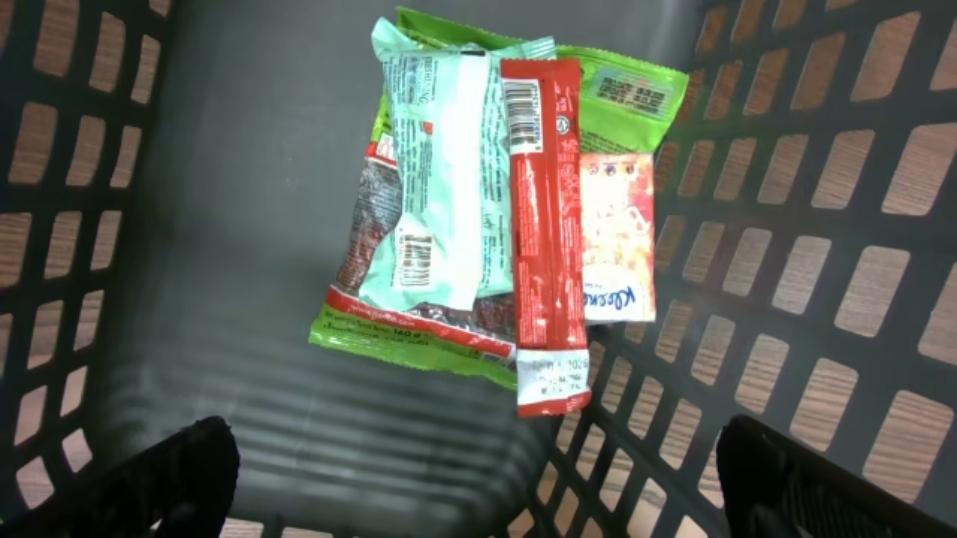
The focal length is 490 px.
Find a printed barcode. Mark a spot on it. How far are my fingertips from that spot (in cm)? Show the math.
Where the fingertips would meet: pixel (475, 442), depth: about 9.5 cm
Printed barcode: pixel (524, 94), depth: about 19.9 cm
Ahead = object depth - fingertip depth = 19.9 - 9.5 = 10.4 cm
Right of the fingertips: about 1.9 cm
Down from the fingertips: about -10.6 cm
Distance = sqrt(ahead^2 + right^2 + down^2) = sqrt(10.4^2 + 1.9^2 + (-10.6)^2) = 15.0 cm
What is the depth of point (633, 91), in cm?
22.8
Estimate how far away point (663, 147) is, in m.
0.238
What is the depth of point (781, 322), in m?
0.156
